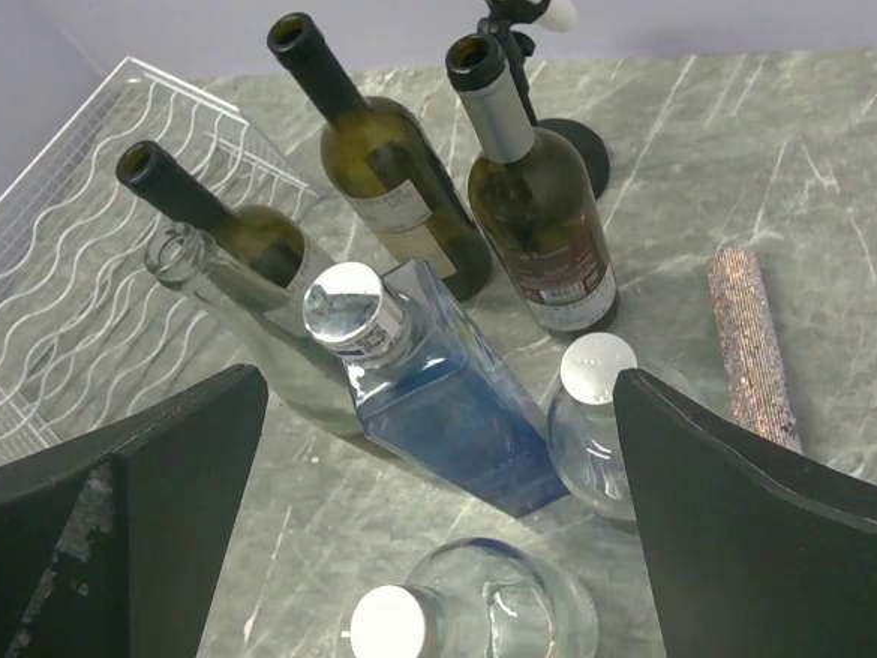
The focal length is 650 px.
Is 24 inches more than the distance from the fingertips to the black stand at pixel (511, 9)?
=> Yep
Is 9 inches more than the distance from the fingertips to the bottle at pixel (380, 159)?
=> Nope
